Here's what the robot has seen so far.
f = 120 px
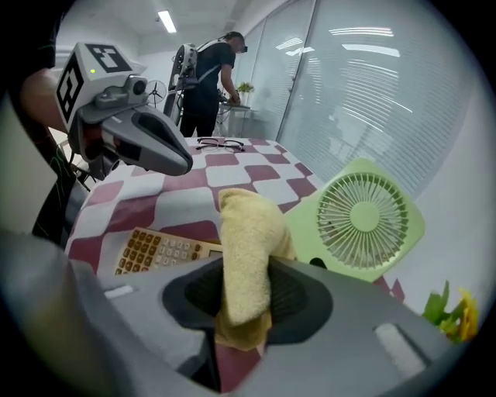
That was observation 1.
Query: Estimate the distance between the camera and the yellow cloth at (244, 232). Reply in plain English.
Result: Roughly 9.4 centimeters from the viewpoint.
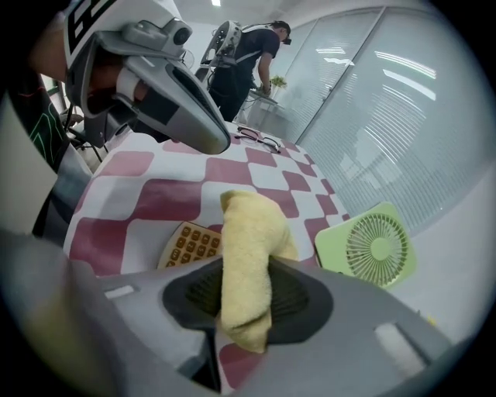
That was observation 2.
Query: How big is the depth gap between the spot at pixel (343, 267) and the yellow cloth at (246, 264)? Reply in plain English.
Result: By about 5.1 centimeters.
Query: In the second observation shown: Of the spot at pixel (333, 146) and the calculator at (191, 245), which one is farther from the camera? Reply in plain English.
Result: The spot at pixel (333, 146), it's more distant.
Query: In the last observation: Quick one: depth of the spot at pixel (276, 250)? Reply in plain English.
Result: Somewhere near 10.4 centimeters.
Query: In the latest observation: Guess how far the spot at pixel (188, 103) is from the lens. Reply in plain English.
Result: Maybe 6.1 centimeters.
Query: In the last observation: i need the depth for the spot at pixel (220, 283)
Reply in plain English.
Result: Looks like 8.1 centimeters.
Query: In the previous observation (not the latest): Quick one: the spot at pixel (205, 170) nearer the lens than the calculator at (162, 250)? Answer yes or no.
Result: No.
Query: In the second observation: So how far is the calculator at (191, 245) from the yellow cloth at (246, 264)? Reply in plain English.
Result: Somewhere around 6.8 centimeters.
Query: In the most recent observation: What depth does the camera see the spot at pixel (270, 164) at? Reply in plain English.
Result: 27.1 centimeters.
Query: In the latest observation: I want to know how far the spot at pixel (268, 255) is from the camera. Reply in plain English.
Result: Looks like 9.6 centimeters.
